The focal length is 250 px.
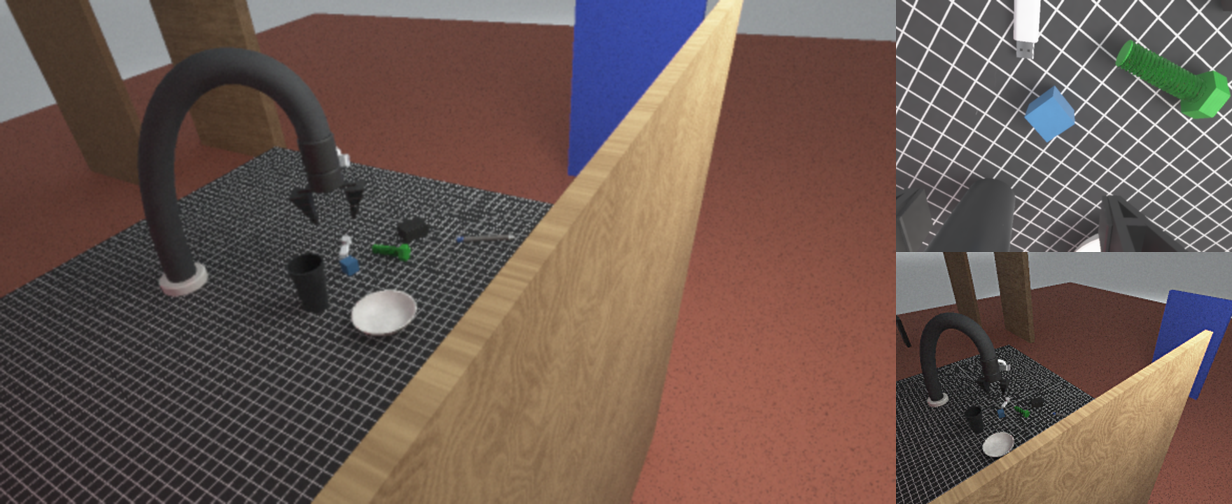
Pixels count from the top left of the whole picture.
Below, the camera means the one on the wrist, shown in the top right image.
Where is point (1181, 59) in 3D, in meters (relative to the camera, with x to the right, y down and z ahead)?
(0.088, -0.050, 0.187)

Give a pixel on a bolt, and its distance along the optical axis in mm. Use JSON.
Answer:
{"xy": [1177, 80], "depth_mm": 171}

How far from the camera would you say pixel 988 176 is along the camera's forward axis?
0.778ft

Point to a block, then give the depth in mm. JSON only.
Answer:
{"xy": [1050, 114], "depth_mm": 180}

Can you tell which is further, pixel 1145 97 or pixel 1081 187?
pixel 1081 187

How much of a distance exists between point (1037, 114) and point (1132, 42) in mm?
81

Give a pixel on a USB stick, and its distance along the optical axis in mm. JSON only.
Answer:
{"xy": [1026, 27], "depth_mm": 171}

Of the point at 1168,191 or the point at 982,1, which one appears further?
the point at 1168,191

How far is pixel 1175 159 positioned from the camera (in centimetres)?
22.7

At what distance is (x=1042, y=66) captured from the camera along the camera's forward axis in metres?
0.191

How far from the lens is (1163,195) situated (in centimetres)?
24.5

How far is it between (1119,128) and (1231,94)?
92 millimetres

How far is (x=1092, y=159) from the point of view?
0.746 ft

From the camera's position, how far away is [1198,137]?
216 millimetres

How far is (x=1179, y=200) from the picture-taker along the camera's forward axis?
9.72 inches

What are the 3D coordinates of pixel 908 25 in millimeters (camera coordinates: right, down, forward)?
(-111, -72, 179)

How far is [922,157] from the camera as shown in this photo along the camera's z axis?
22.8cm

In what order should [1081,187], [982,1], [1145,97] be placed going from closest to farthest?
[982,1], [1145,97], [1081,187]

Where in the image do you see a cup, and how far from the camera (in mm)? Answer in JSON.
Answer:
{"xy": [978, 220], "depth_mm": 186}

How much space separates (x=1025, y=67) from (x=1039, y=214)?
0.150m

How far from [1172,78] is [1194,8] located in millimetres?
52
